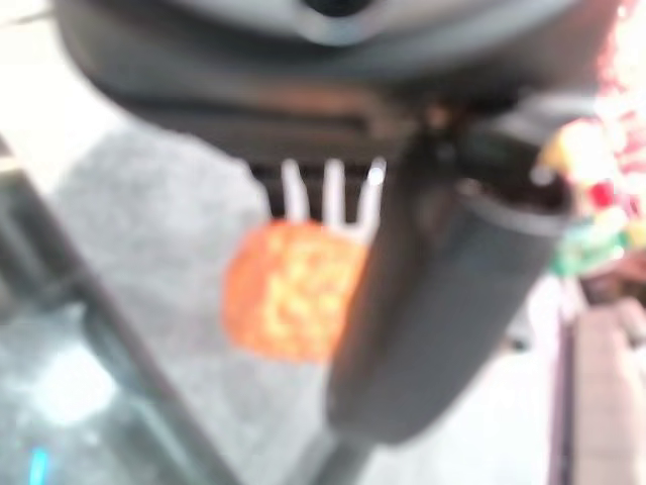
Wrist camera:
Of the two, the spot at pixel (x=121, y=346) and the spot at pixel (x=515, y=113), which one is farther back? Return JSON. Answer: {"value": "spot at pixel (x=121, y=346)"}
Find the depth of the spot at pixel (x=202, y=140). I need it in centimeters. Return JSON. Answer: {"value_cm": 6.4}
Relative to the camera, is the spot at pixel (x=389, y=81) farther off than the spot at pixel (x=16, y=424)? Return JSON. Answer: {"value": false}
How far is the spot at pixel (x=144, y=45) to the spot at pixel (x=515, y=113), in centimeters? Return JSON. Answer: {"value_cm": 5.7}
